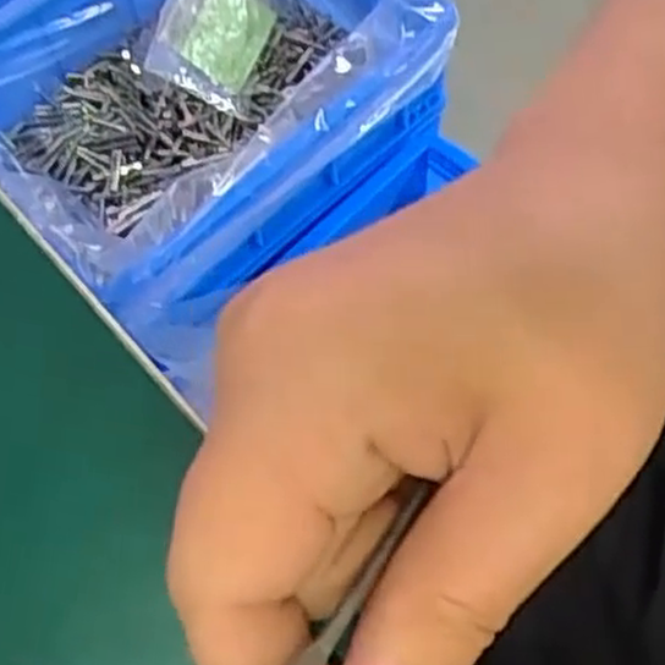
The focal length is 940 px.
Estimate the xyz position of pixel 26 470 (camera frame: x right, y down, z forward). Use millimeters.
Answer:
(-110, 50, 341)

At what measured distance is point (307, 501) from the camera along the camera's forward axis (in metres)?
0.14

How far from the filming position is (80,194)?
2.705ft

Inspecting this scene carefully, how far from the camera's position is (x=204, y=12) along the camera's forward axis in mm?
819

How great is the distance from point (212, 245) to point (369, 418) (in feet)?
1.93

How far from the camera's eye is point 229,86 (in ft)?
2.74

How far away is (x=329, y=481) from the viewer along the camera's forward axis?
5.30 inches

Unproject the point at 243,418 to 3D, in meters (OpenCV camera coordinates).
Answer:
(-0.013, 0.012, 0.134)

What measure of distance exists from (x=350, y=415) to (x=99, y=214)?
2.366 ft

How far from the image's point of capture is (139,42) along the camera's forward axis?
35.05 inches

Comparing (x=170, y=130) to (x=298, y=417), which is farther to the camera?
(x=170, y=130)

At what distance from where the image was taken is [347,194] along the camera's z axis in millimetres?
817

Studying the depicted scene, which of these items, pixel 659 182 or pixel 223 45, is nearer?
pixel 659 182

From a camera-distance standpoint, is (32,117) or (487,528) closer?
(487,528)

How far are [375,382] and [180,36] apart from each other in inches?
28.98

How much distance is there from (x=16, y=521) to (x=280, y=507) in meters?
0.23

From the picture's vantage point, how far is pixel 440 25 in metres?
0.78

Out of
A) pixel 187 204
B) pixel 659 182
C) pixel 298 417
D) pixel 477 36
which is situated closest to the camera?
pixel 298 417

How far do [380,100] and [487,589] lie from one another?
0.66 m

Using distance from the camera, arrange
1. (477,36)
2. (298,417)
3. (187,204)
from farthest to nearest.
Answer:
(477,36) > (187,204) > (298,417)

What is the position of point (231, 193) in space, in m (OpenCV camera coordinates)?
(-0.076, -0.105, 0.708)

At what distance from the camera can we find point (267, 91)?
84.4cm

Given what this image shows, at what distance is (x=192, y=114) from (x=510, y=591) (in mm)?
753
